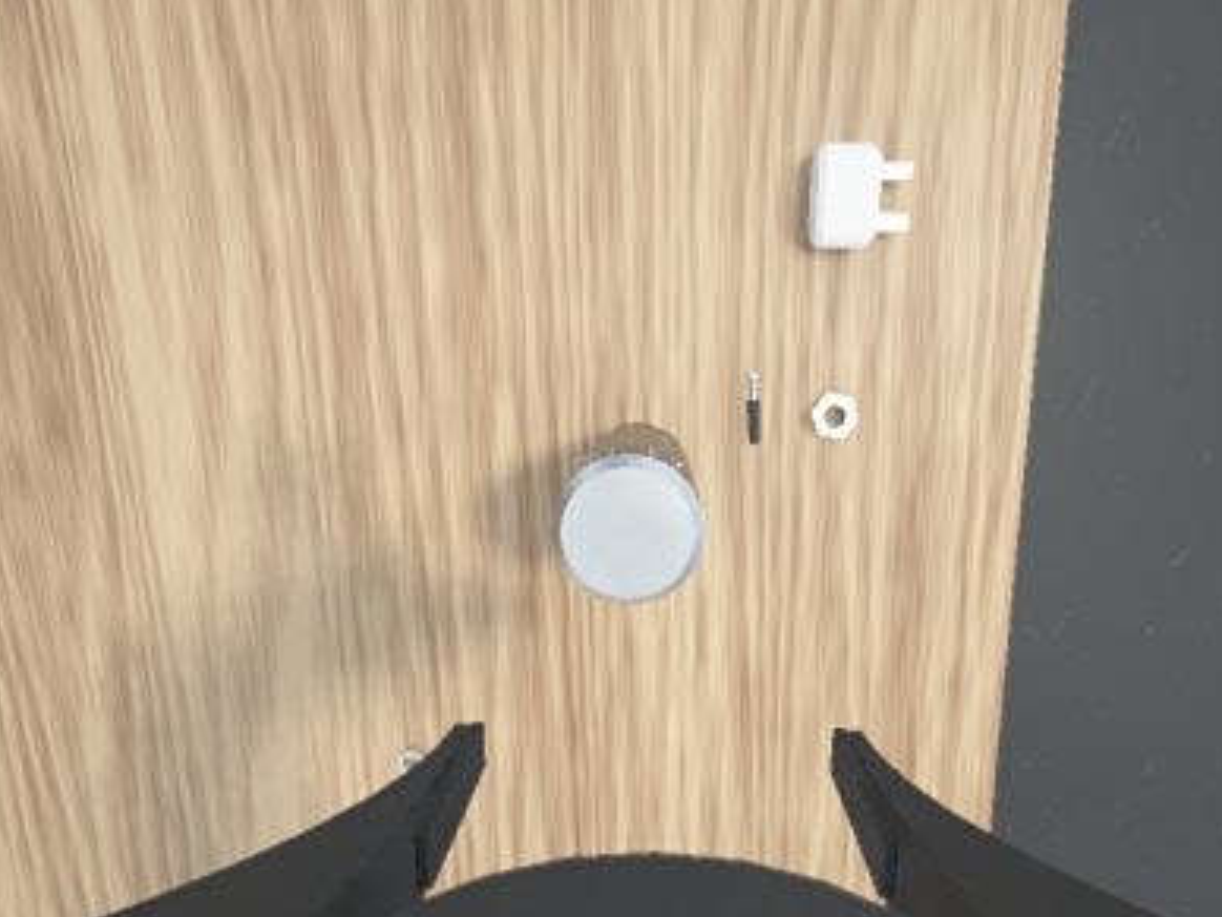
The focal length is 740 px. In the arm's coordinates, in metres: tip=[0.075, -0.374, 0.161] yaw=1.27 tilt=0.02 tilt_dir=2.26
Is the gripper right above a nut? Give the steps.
Nut: pixel (845, 420)
Spot straight below the gripper: (658, 570)
Offset right in the picture ≈ 0.092 m
Offset up in the picture ≈ 0.042 m
Picture right, in the arm's axes = (cos(yaw), sin(yaw)) = (cos(1.27), sin(1.27)) = (0.296, 0.955)
Picture up, in the arm's axes = (-sin(yaw), cos(yaw)) = (-0.955, 0.296)
Move = offset right × picture right + offset up × picture up = 0.092 × (0.296, 0.955) + 0.042 × (-0.955, 0.296) = (-0.013, 0.100) m
Target = tip + move = (0.075, -0.374) + (-0.013, 0.100) = (0.062, -0.274) m
Length of the move = √((-0.013)² + 0.100²) = 0.101 m
Lined up (within 0.02 m)? 0.101 ≥ 0.02, so no
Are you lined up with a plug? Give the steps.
Plug: pixel (754, 414)
Spot straight below the gripper: (658, 570)
Offset right in the picture ≈ 0.047 m
Offset up in the picture ≈ 0.045 m
Picture right, in the arm's axes = (cos(yaw), sin(yaw)) = (cos(1.27), sin(1.27)) = (0.296, 0.955)
Picture up, in the arm's axes = (-sin(yaw), cos(yaw)) = (-0.955, 0.296)
Move = offset right × picture right + offset up × picture up = 0.047 × (0.296, 0.955) + 0.045 × (-0.955, 0.296) = (-0.029, 0.058) m
Target = tip + move = (0.075, -0.374) + (-0.029, 0.058) = (0.046, -0.316) m
Length of the move = √((-0.029)² + 0.058²) = 0.065 m
Lined up (within 0.02 m)? 0.065 ≥ 0.02, so no
